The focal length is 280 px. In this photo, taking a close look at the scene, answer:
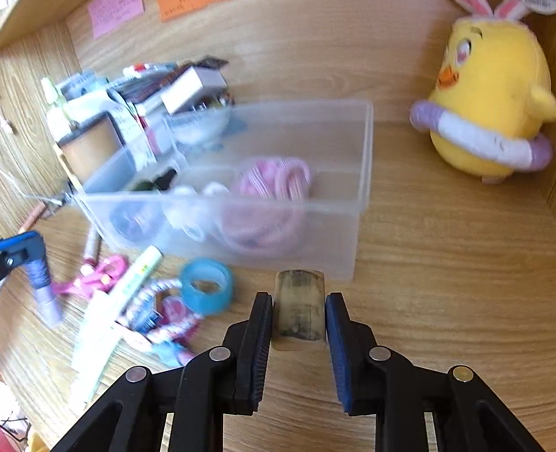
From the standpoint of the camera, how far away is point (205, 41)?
34.6cm

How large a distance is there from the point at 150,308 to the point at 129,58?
46.9cm

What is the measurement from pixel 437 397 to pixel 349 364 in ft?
0.096

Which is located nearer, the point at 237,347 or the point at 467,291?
the point at 237,347

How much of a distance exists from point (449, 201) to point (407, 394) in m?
0.222

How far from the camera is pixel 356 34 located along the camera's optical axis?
28.5cm

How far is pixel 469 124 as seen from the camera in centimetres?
17.4

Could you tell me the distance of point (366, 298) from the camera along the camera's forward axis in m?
0.175

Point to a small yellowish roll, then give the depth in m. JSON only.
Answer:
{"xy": [298, 310], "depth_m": 0.114}

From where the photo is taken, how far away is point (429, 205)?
8.88 inches

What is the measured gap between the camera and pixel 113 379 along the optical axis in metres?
0.156

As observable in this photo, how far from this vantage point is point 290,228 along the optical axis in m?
0.162

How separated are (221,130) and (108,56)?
361 millimetres

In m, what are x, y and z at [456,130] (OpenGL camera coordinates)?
(0.144, 0.080, -0.182)

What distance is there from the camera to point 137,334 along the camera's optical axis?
153 millimetres

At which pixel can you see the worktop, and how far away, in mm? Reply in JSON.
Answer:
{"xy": [457, 276], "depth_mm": 168}

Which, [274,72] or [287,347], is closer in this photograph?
[287,347]

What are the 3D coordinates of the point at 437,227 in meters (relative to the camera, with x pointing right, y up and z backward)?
(0.134, 0.000, -0.206)

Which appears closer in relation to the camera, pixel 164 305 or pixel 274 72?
pixel 164 305
